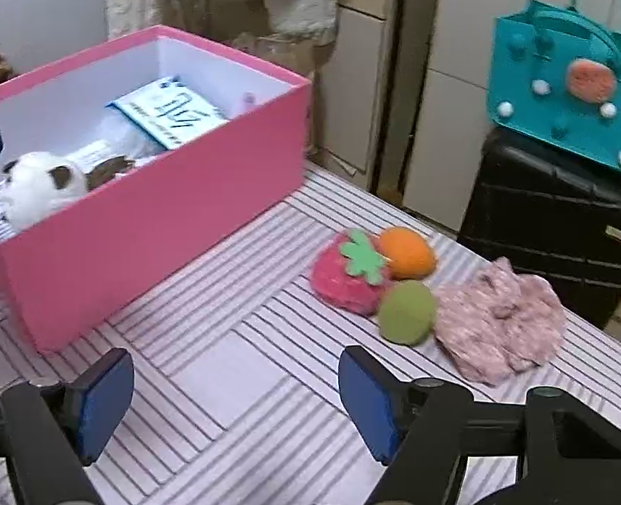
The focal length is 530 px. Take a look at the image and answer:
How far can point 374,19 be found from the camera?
125.0 centimetres

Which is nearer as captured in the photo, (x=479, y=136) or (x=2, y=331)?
(x=2, y=331)

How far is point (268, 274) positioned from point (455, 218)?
95.4 cm

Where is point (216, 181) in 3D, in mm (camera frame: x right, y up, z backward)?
(-69, 53, -397)

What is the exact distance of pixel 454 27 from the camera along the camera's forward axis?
101.8 centimetres

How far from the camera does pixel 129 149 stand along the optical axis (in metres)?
0.505

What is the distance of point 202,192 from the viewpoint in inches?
15.37

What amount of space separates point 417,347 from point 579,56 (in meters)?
0.627

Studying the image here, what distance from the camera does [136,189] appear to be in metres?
0.333

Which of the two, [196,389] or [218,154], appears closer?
[196,389]

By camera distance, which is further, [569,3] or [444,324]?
[569,3]

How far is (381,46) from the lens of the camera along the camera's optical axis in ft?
4.228

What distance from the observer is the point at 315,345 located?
37.8 cm

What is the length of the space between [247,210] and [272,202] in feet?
0.112

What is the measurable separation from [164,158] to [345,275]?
15.0 centimetres

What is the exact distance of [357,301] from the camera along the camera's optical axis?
1.262 ft

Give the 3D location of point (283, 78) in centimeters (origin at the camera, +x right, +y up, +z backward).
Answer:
(-2.1, 14.9, -45.0)

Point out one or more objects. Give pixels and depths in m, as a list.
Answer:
- pink box [126, 236]: 0.347 m
- striped table [242, 374]: 0.355 m
- black suitcase [569, 236]: 0.873 m
- panda plush [43, 182]: 0.374 m
- crumpled pink cloth [503, 320]: 0.374 m
- green plush fruit [407, 310]: 0.371 m
